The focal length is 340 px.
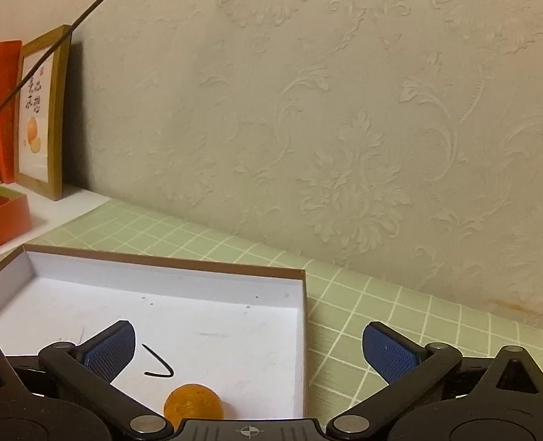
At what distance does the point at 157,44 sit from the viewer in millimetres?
461

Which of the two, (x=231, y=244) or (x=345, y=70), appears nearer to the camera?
(x=345, y=70)

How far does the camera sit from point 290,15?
360 millimetres

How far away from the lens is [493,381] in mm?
63

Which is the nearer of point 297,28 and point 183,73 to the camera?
point 297,28

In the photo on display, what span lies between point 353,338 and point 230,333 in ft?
0.38

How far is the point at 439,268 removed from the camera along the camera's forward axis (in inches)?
14.79

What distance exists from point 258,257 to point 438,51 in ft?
1.03

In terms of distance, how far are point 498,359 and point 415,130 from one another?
0.32 m

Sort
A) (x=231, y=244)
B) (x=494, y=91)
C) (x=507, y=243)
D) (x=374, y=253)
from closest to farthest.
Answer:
(x=494, y=91) < (x=507, y=243) < (x=374, y=253) < (x=231, y=244)

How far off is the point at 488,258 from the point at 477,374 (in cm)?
32.7

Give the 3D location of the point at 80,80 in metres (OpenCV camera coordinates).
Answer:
(-0.374, -0.286, 0.574)

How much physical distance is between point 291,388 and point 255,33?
0.39 metres

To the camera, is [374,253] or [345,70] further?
[374,253]

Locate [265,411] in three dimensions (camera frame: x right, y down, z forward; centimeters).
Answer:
(-0.3, 13.8, 22.6)

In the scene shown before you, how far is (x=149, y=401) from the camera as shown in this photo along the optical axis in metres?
0.22

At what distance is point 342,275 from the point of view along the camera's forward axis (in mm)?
397

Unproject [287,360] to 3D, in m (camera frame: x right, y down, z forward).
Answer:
(0.014, 0.117, 0.275)

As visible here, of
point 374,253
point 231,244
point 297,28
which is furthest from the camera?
point 231,244

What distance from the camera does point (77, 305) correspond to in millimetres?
314

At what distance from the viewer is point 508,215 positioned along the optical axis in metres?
0.32

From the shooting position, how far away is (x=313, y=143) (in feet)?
1.33

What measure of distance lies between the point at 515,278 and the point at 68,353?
1.389 ft
